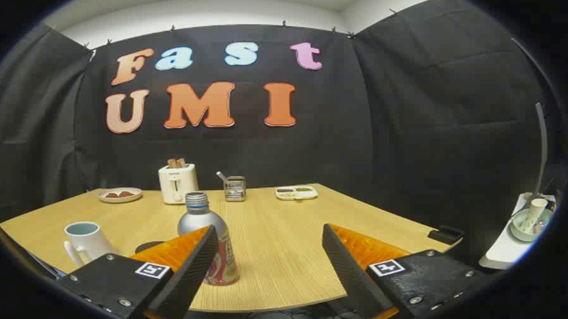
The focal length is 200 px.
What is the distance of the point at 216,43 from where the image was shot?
881 mm

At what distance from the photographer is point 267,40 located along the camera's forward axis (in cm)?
93.7

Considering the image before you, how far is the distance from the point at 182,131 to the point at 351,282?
1001 millimetres

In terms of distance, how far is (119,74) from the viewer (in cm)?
77.3

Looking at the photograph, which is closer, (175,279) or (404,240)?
(175,279)

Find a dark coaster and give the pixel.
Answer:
(146,246)

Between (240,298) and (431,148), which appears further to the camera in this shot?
(431,148)

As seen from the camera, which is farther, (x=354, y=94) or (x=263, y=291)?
(x=354, y=94)

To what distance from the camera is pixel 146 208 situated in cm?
61.3

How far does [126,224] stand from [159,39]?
1.125 metres

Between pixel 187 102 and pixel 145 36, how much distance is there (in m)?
0.644

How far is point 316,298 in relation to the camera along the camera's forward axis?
0.225 metres

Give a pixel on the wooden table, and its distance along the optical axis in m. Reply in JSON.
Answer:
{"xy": [283, 256], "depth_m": 0.365}

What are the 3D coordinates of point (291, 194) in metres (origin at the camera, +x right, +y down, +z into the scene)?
(0.033, 0.162, 0.801)

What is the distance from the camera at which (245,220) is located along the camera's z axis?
1.880 feet

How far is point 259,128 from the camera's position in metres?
0.971

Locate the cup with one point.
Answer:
[85, 240]

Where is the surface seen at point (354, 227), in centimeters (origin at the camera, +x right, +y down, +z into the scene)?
(18.7, 20.4, 48.2)

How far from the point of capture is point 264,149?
0.986 metres

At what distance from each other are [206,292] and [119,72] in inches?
50.66
